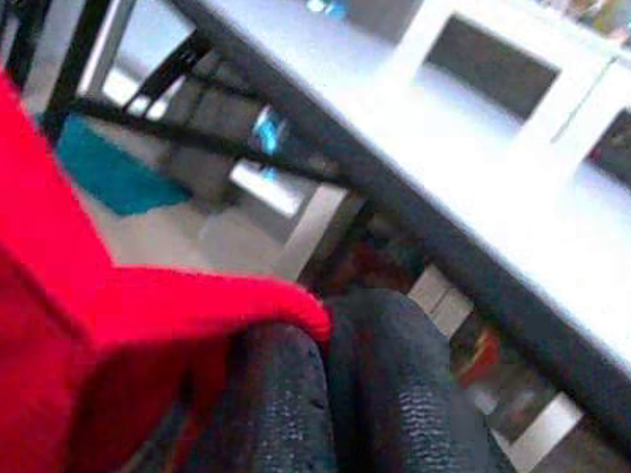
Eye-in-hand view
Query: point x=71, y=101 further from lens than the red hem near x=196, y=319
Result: Yes
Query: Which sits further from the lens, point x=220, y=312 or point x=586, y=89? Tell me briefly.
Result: Point x=586, y=89, I'd say.
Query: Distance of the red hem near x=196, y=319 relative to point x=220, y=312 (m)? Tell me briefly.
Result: approx 0.004 meters
